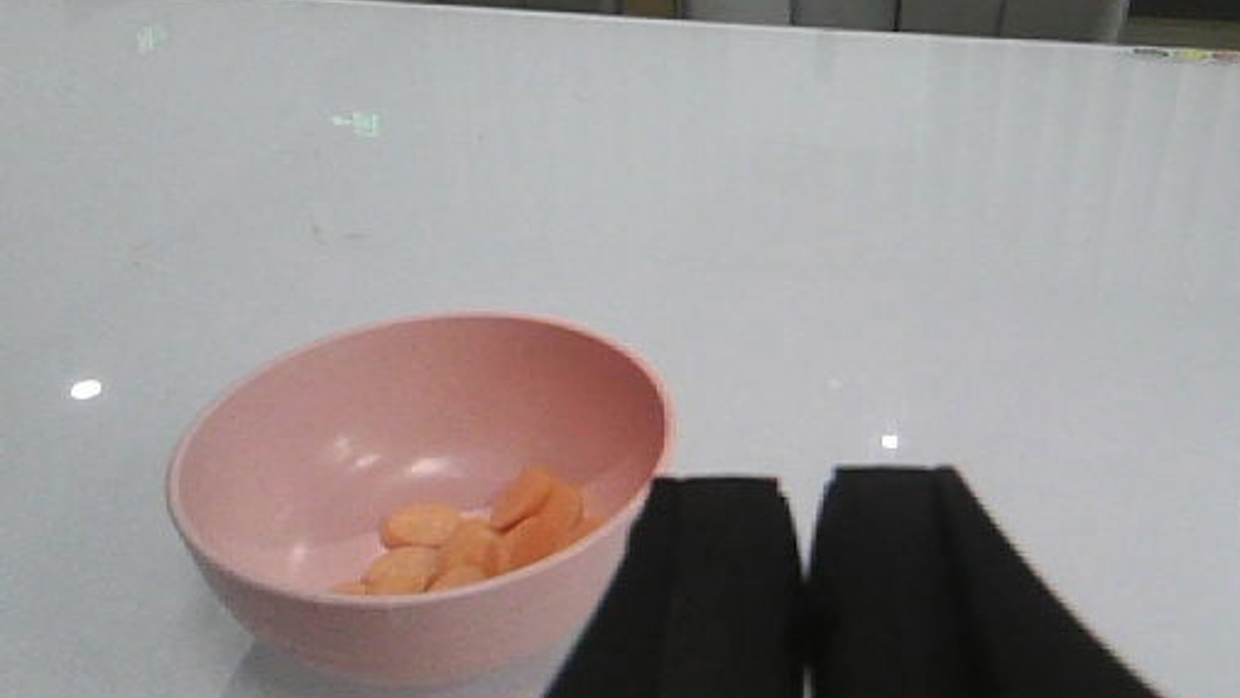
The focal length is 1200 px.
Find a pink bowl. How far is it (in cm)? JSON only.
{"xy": [378, 420], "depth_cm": 38.6}
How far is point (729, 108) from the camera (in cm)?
75.0
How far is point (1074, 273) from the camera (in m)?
0.567
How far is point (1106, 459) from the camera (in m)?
0.437
